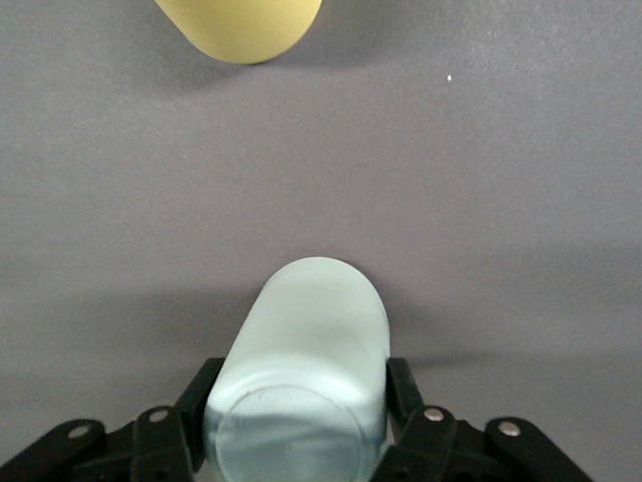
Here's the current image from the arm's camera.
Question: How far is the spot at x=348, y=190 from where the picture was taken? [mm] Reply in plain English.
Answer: I'd say 191 mm.

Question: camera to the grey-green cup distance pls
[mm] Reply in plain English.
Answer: I'd say 115 mm.

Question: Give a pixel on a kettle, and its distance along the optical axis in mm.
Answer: No kettle in view, so I can't say.

